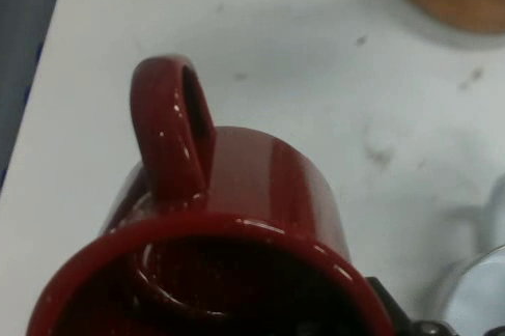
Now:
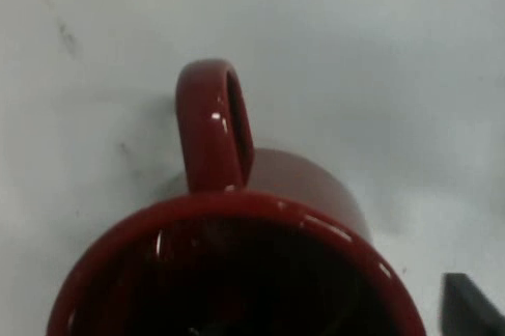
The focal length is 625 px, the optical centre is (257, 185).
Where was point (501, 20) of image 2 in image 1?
[393, 217]
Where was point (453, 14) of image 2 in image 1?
[370, 210]
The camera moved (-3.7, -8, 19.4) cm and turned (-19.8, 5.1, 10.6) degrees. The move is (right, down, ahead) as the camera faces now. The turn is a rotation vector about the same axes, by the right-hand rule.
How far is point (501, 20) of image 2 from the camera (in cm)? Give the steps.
Same point in image 1: (393, 217)
Lens distortion: small
With the camera's turn undone = (393, 217) rotated by (19.8, -5.1, -10.6) degrees = (324, -24)
Shift in x = 324 - 501 = -177 px
Pixels from centre = 324 - 257 = 67 px
Depth = (focal length * move right - pixels from centre * move ahead) / shift = (625 * (-3.7) - 67 * 19.4) / (-177) = (-2312.5 - 1299.8) / (-177) = -3612.3 / (-177) = 20.4 cm
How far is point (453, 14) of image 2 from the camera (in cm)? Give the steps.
Same point in image 1: (370, 210)
Lens distortion: small
With the camera's turn undone = (370, 210) rotated by (19.8, -5.1, -10.6) degrees = (300, -27)
Shift in x = 300 - 453 = -153 px
Pixels from centre = 300 - 257 = 43 px
Depth = (focal length * move right - pixels from centre * move ahead) / shift = (625 * (-3.7) - 43 * 19.4) / (-153) = (-2312.5 - 834.2) / (-153) = -3146.7 / (-153) = 20.6 cm
